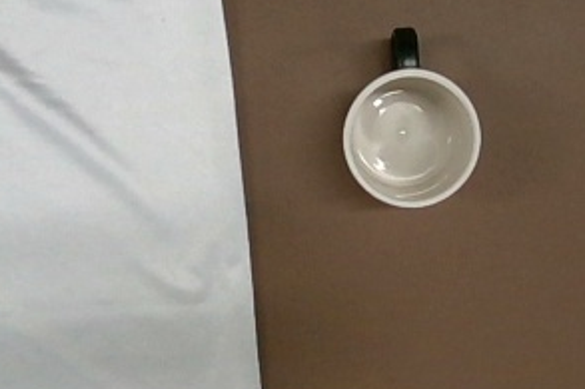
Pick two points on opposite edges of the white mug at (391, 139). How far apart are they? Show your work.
Actual size ≈ 10.0 cm
Edge pixels: (351, 173), (456, 86)
Apparent size = sqrt((456 - 351)^2 + (173 - 86)^2) = 136 px
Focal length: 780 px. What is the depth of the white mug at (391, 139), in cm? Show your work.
Depth = focal length * actual size / apparent size = 780 * 10.0 / 136 = 57.4 cm
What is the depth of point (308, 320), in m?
0.615
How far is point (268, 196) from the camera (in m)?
0.610
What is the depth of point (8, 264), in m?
0.602
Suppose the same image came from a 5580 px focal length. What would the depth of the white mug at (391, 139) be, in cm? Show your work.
Depth = focal length * actual size / apparent size = 5580 * 10.0 / 136 = 410.3 cm
